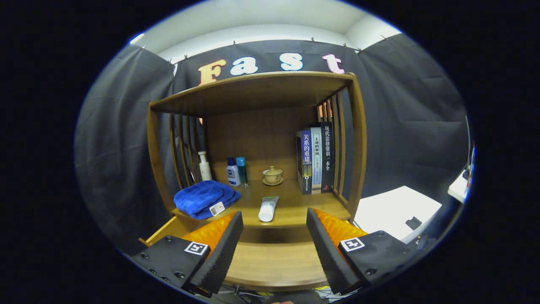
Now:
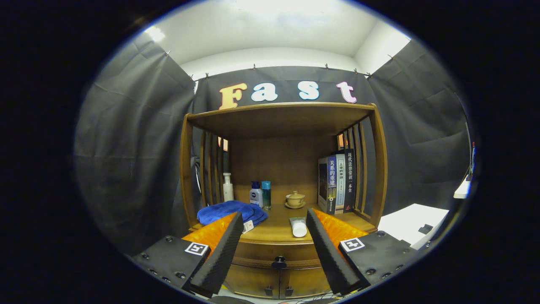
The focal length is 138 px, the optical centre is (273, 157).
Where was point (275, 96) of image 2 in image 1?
[255, 69]
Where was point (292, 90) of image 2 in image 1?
[273, 62]
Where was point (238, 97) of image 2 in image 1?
[216, 73]
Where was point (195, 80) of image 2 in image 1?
[174, 63]
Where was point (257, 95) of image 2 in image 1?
[236, 69]
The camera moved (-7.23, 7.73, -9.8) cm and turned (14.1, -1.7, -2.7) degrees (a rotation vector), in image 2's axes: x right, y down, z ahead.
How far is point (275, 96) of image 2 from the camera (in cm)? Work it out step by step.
Match in image 1: (255, 69)
Lens distortion: too large to triangulate
Estimated depth: about 99.0 cm
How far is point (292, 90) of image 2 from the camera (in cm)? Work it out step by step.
Match in image 1: (273, 62)
Lens distortion: too large to triangulate
Estimated depth: about 97.4 cm
